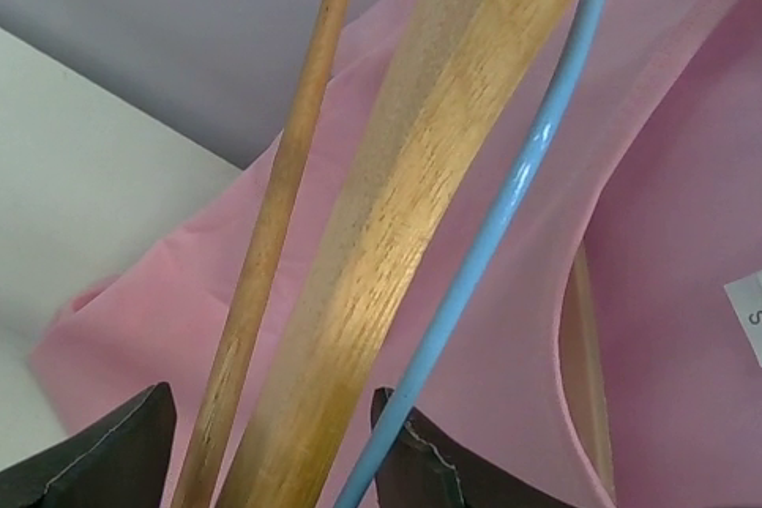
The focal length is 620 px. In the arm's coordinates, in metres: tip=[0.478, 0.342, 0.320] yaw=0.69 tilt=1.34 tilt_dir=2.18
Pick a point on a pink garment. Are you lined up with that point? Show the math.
Pink garment: at (676, 180)
Where the gripper would land if it went straight down: (270, 399)
Error right in the picture ≈ 0.121 m
Error up in the picture ≈ 0.077 m
Picture right, in the arm's axes = (cos(yaw), sin(yaw)) = (cos(0.69), sin(0.69)) = (0.771, 0.637)
Picture up, in the arm's axes = (-sin(yaw), cos(yaw)) = (-0.637, 0.771)
Move = error right × picture right + error up × picture up = 0.121 × (0.771, 0.637) + 0.077 × (-0.637, 0.771) = (0.044, 0.136) m
Goal = tip + move = (0.478, 0.342) + (0.044, 0.136) = (0.522, 0.478) m
Distance to move = √(0.044² + 0.136²) = 0.143 m
Lined up (within 0.02 m)? 0.143 ≥ 0.02, so no
